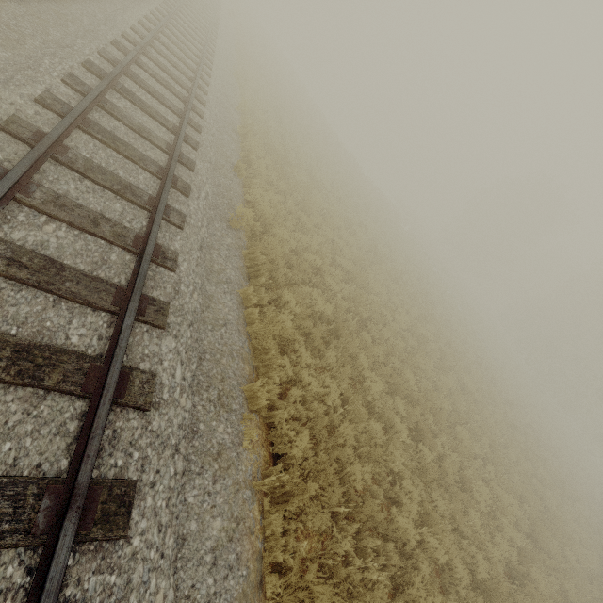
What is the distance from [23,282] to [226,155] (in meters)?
7.24

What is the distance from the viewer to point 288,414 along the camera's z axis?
527 cm

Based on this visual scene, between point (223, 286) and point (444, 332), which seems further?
point (444, 332)

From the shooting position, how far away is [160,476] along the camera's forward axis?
300cm

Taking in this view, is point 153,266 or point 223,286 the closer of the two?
point 153,266

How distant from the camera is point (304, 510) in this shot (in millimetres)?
4270

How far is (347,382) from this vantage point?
726 cm

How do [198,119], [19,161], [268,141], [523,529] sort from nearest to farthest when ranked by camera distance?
[19,161] → [198,119] → [523,529] → [268,141]

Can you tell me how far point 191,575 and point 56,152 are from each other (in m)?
5.41

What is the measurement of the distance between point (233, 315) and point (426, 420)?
23.1ft

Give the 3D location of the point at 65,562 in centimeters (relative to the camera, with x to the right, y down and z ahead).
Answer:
(-162, 180, 207)

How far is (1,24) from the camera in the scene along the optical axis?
518 centimetres

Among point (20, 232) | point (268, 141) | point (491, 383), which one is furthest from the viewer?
point (491, 383)

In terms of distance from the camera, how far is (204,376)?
4.17 meters

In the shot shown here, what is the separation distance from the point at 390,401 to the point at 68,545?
722 centimetres

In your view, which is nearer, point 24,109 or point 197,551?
point 197,551

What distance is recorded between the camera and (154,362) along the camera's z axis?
3600mm

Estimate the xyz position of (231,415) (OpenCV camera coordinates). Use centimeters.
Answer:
(-96, 155, 412)

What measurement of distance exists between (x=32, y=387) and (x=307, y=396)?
4.32m

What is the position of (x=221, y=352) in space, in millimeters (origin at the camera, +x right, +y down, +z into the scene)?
(-1217, 785, 4609)

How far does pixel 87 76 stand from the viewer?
5.87 meters

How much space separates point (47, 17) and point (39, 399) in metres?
8.27

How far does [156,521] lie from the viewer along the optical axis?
9.12 feet
